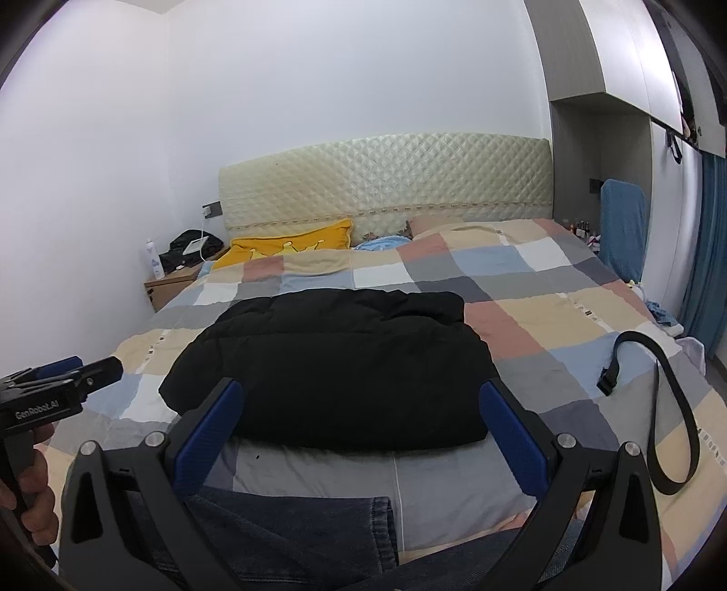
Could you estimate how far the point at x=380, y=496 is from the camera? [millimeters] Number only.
292

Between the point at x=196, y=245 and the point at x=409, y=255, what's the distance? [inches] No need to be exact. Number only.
47

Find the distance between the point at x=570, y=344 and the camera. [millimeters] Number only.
478

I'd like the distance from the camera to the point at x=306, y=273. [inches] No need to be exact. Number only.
39

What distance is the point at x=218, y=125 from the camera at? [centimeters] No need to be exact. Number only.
117

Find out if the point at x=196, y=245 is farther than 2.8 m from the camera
no

